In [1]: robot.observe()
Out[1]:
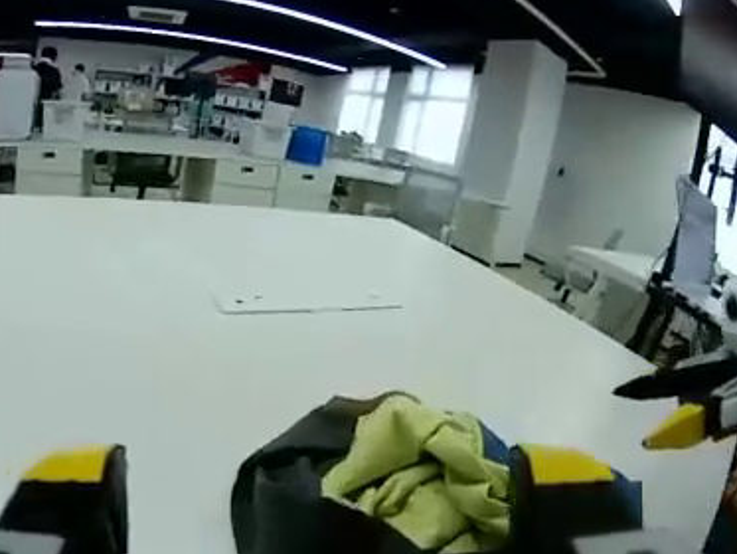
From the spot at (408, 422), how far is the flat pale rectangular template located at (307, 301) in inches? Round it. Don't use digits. Thirteen inches
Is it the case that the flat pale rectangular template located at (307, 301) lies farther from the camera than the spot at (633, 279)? No
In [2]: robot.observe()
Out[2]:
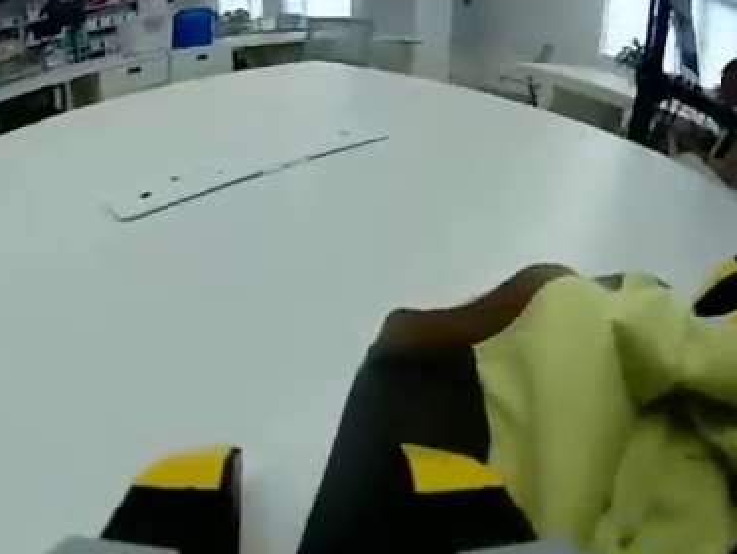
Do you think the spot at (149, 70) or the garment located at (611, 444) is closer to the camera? The garment located at (611, 444)
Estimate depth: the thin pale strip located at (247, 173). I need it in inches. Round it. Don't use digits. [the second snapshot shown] Thirteen inches
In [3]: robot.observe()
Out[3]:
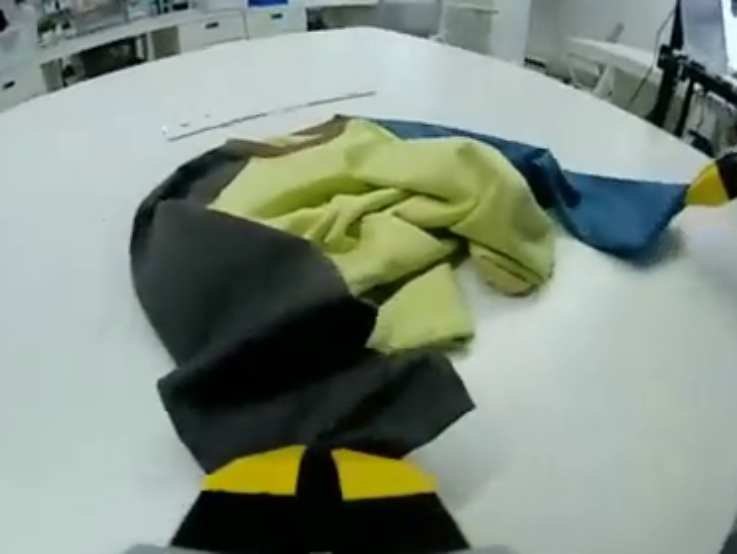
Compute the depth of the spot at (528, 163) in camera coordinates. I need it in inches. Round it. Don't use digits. Twelve inches
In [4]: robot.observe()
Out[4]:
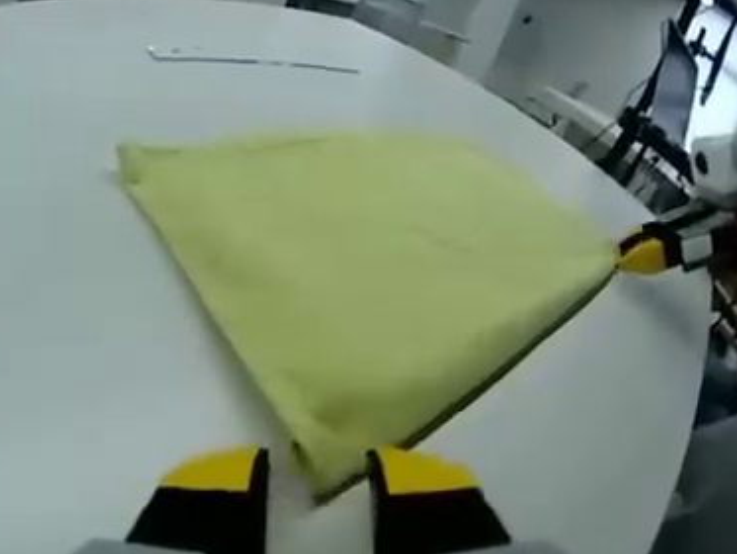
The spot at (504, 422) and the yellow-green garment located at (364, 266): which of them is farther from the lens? The yellow-green garment located at (364, 266)
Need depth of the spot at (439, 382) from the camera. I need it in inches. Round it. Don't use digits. Six inches
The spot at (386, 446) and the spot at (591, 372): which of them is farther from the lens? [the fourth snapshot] The spot at (591, 372)
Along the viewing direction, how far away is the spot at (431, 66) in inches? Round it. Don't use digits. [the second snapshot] One hundred sixty-four inches
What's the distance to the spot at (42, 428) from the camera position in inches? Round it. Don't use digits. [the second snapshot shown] Five inches
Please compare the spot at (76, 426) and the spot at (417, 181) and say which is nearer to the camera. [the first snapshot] The spot at (76, 426)
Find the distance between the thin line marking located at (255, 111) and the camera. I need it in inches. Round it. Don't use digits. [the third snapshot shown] Nineteen inches
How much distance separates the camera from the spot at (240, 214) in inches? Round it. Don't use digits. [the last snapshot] Eight inches
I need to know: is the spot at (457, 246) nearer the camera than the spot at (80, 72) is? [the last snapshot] Yes
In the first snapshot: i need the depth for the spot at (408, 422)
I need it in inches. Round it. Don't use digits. Twelve inches
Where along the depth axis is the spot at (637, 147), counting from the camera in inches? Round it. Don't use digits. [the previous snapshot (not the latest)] Twenty inches
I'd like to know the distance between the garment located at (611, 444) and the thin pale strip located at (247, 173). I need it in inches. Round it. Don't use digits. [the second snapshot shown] Thirteen inches
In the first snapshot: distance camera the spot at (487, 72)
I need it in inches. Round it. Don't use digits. One hundred seventy-nine inches
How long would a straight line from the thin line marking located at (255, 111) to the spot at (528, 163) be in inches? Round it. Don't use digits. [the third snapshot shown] Fourteen inches
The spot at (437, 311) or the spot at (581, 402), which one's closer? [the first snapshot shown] The spot at (581, 402)
